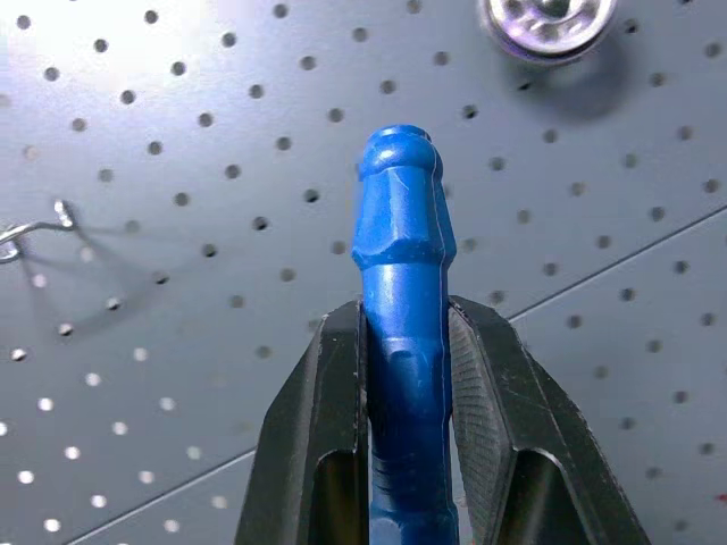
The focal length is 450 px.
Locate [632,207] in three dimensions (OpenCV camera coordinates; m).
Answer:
(0.131, -0.034, 0.212)

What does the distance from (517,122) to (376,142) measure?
131mm

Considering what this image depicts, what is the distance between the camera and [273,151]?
21.7cm

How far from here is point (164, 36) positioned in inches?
8.38

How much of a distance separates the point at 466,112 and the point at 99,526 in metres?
0.279

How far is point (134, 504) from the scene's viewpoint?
0.752 feet

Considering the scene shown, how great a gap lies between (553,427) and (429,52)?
0.193 meters

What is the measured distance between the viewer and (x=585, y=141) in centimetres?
20.8

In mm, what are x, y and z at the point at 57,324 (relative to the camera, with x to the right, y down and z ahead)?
(-152, 24, 224)

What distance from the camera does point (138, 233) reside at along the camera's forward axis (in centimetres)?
22.0

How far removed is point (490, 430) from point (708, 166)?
218 millimetres

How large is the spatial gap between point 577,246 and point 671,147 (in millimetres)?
64

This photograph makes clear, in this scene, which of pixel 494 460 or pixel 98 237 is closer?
pixel 494 460

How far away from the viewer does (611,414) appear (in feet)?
0.732

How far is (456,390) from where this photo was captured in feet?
0.291

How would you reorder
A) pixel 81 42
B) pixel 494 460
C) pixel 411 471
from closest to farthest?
pixel 494 460 → pixel 411 471 → pixel 81 42

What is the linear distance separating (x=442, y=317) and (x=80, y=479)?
232 millimetres

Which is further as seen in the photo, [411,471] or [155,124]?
[155,124]

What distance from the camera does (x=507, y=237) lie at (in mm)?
214

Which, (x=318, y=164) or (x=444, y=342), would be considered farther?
(x=318, y=164)

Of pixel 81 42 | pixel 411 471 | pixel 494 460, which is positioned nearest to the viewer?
pixel 494 460

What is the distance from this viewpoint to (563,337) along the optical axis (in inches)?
8.61

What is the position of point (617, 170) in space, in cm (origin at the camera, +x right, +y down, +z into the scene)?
(12.3, -5.1, 21.0)
